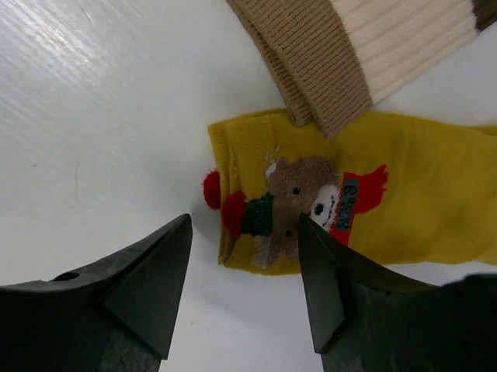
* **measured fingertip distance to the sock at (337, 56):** 8.4 centimetres
